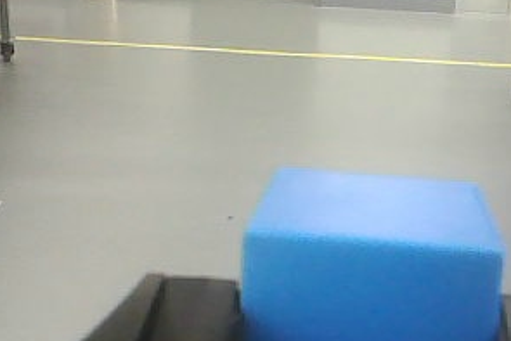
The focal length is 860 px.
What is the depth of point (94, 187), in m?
2.68
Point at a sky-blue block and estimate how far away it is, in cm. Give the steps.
Position in the image: (373, 272)
Edges: (245, 314), (494, 334)
Span in pixels = sqrt((494 - 245)^2 + (334 - 314)^2) = 250 px
True span ≈ 3.1 cm
Depth = focal length * true span / span in pixels = 860 * 3.1 / 250 = 10.7 cm
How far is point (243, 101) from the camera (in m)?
3.60
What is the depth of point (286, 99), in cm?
366.2
